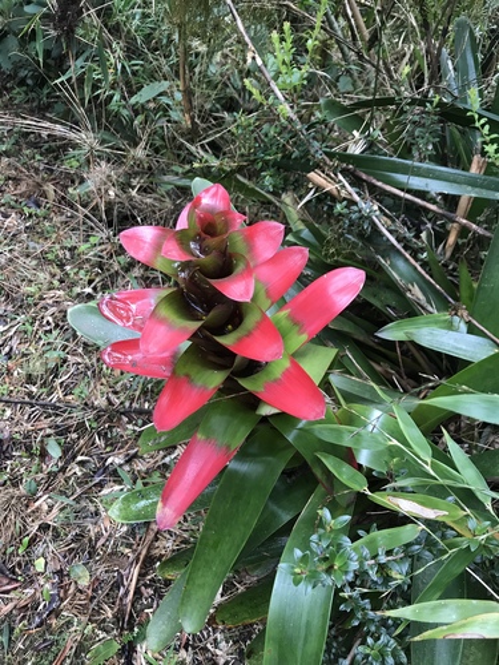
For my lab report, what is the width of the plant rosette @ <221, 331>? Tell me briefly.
Around 23.0 cm across.
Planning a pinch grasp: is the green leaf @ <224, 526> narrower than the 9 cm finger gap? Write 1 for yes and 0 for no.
1
